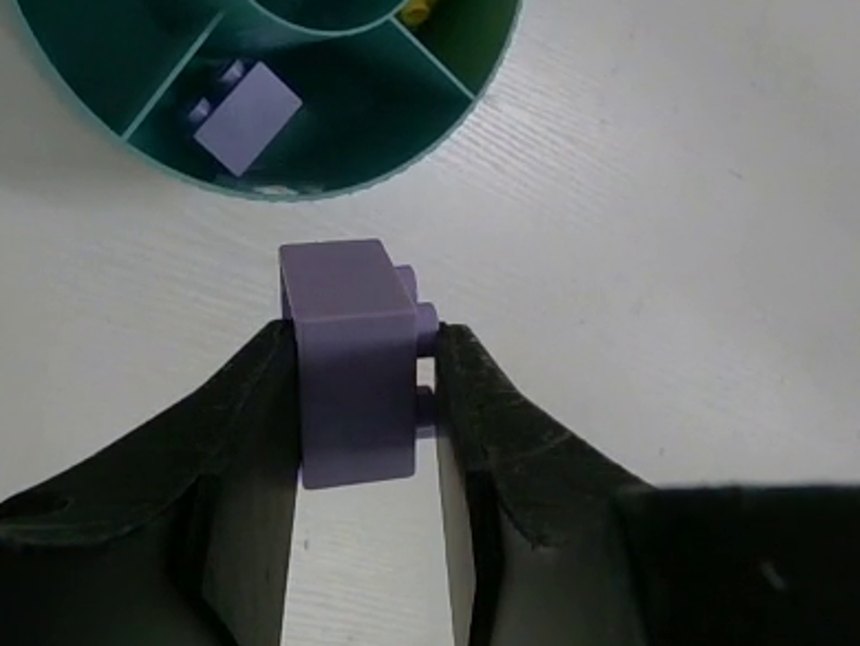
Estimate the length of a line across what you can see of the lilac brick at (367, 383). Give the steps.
True size ≈ 4.4 cm
Endpoints: (351, 242), (378, 478)
Size in the image = sqrt((378 - 351)^2 + (478 - 242)^2) = 238 px
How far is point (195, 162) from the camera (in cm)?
25.8
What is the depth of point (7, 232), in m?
0.295
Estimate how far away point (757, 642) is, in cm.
3.0
